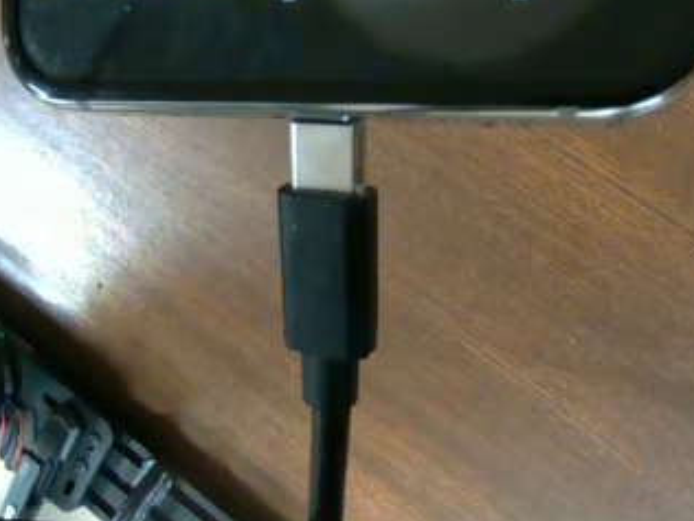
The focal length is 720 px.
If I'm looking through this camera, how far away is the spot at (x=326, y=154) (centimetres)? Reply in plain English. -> From the lens, the spot at (x=326, y=154) is about 8.0 centimetres away.
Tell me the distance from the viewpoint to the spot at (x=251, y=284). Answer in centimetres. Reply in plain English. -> Along the camera's viewing axis, the spot at (x=251, y=284) is 40.4 centimetres out.
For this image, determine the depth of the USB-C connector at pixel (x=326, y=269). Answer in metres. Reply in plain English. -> The USB-C connector at pixel (x=326, y=269) is at a depth of 0.083 metres.
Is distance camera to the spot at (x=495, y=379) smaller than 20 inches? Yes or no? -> yes
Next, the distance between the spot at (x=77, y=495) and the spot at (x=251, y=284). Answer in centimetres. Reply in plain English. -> Between the spot at (x=77, y=495) and the spot at (x=251, y=284), the distance is 16.7 centimetres.
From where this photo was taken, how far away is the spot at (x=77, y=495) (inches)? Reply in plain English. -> From the lens, the spot at (x=77, y=495) is about 16.4 inches away.
